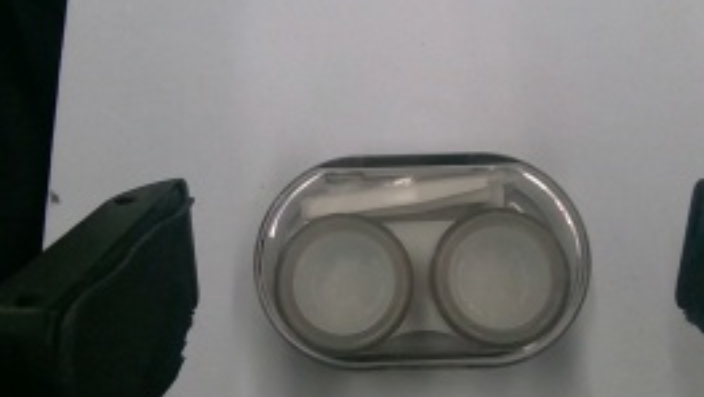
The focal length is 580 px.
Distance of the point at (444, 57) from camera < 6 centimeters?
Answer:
No.
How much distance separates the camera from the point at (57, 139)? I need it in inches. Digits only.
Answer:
5.5
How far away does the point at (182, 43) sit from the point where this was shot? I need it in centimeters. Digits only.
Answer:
14.2
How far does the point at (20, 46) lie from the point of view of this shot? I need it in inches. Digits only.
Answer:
8.3
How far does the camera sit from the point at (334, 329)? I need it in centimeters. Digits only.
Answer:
11.3
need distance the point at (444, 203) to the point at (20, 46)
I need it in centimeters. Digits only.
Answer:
17.5
